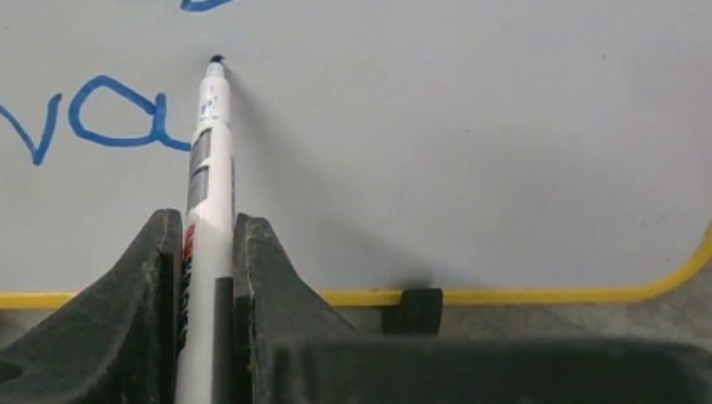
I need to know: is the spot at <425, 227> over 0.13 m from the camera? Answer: yes
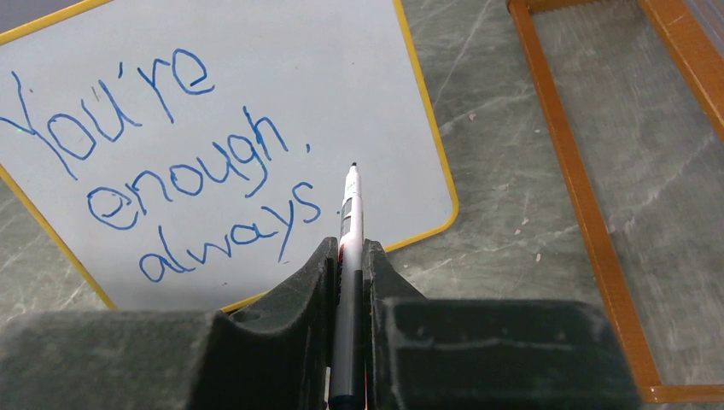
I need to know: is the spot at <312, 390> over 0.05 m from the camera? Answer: yes
